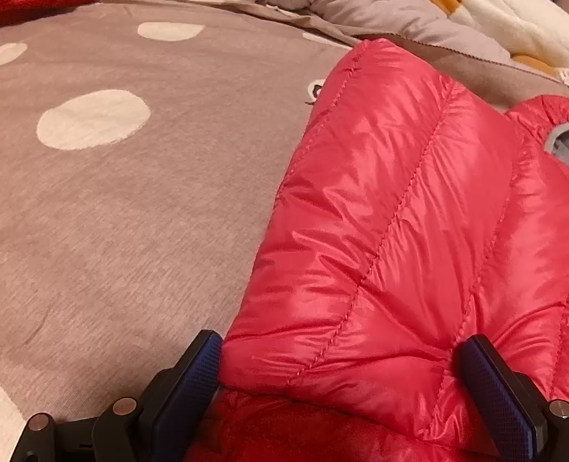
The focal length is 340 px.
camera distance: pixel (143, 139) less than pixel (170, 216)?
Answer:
Nope
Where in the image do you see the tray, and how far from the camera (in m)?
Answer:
No tray visible
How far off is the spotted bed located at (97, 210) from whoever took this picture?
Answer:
Approx. 0.12 m
